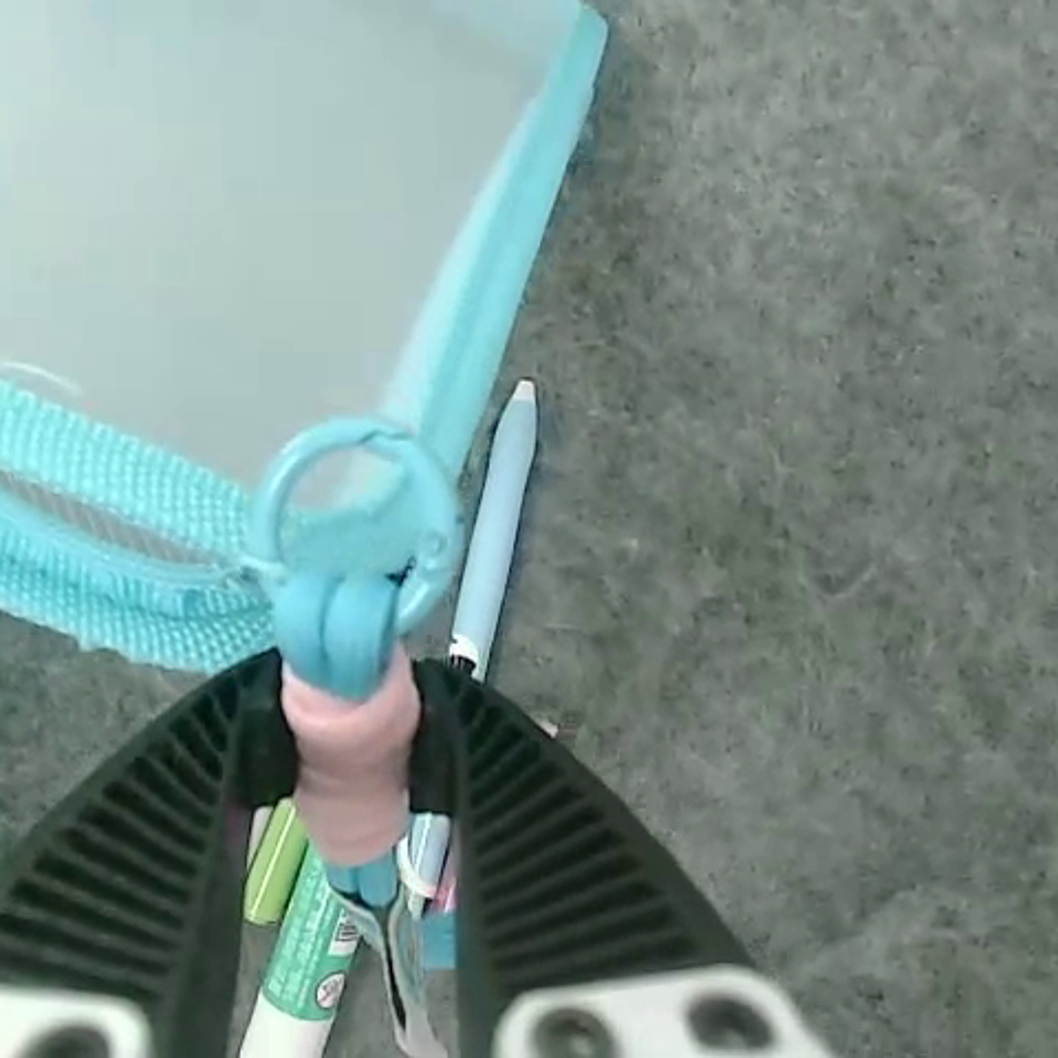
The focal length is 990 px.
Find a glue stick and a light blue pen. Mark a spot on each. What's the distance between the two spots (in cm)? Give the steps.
Glue stick: pixel (298, 1001), depth ≈ 24.1 cm
Light blue pen: pixel (514, 446), depth ≈ 25.6 cm
Gap in the image plane ≈ 14.6 cm
Depth gap = 25.6 − 24.1 = 1.5 cm
Total distance = √(gap in the image plane² + depth gap²) = √(14.6² + 1.5²) = 14.7 cm
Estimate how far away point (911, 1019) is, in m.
0.26
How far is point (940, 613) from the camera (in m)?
0.26
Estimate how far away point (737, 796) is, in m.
0.26
